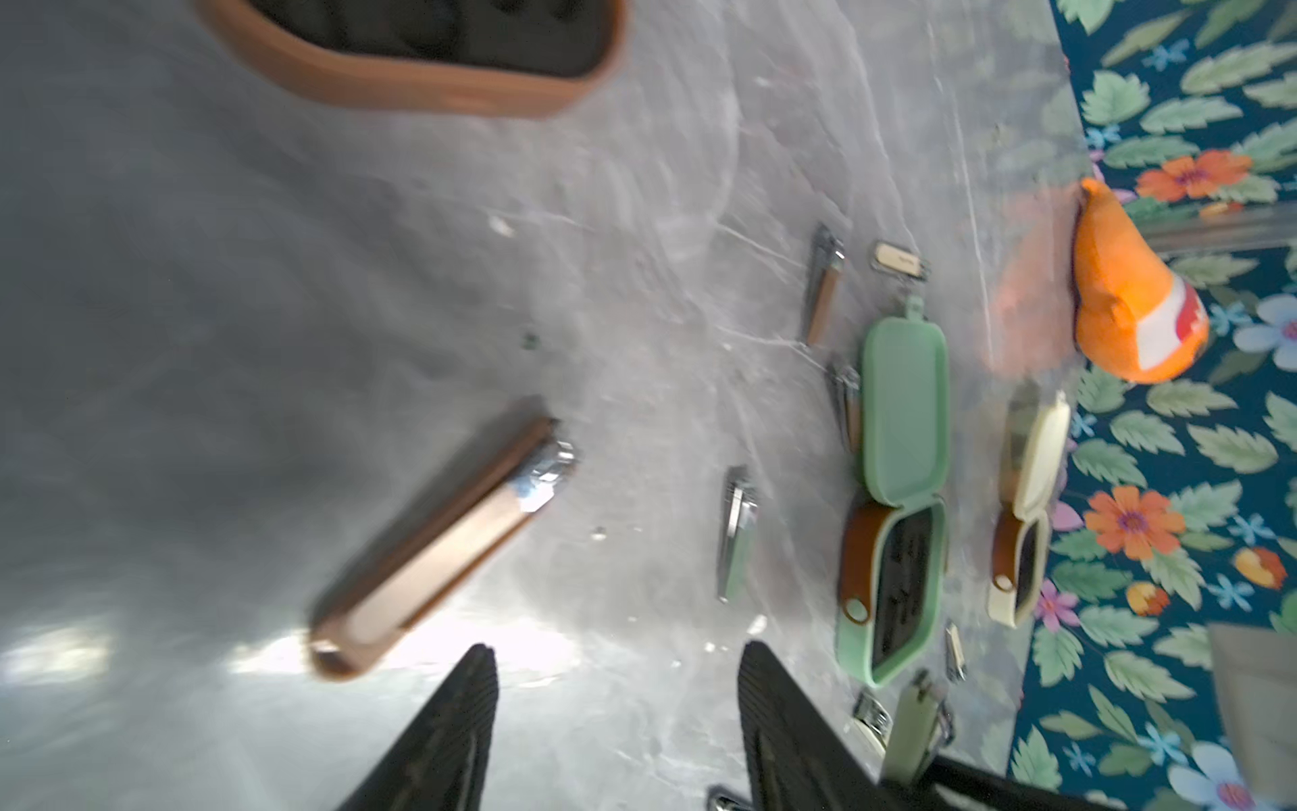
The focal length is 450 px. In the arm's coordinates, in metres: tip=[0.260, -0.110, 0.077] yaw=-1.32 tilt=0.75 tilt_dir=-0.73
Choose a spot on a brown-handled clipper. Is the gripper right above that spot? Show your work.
Brown-handled clipper: pixel (466, 530)
Where the gripper would land: (504, 562)
Gap right in the image ≈ -0.016 m
Gap up in the image ≈ 0.015 m
Image right, in the arm's axes = (cos(yaw), sin(yaw)) = (cos(-1.32), sin(-1.32)) = (0.248, -0.969)
Image up, in the arm's axes = (-sin(yaw), cos(yaw)) = (0.969, 0.248)
Move = gap right × image right + gap up × image up = -0.016 × (0.248, -0.969) + 0.015 × (0.969, 0.248) = (0.011, 0.019) m
Target = tip + move = (0.260, -0.110) + (0.011, 0.019) = (0.271, -0.091) m
Length of the move = √(0.011² + 0.019²) = 0.022 m
Lined up (within 0.02 m)? 0.022 ≥ 0.02, so no
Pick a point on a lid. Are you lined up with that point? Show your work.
Lid: pixel (902, 356)
Where the gripper would land: (504, 562)
Gap right in the image ≈ 0.270 m
Gap up in the image ≈ 0.065 m
Image right, in the arm's axes = (cos(yaw), sin(yaw)) = (cos(-1.32), sin(-1.32)) = (0.248, -0.969)
Image up, in the arm's axes = (-sin(yaw), cos(yaw)) = (0.969, 0.248)
Move = gap right × image right + gap up × image up = 0.270 × (0.248, -0.969) + 0.065 × (0.969, 0.248) = (0.130, -0.246) m
Target = tip + move = (0.260, -0.110) + (0.130, -0.246) = (0.390, -0.356) m
Length of the move = √(0.130² + (-0.246)²) = 0.278 m
Lined up (within 0.02 m)? 0.278 ≥ 0.02, so no
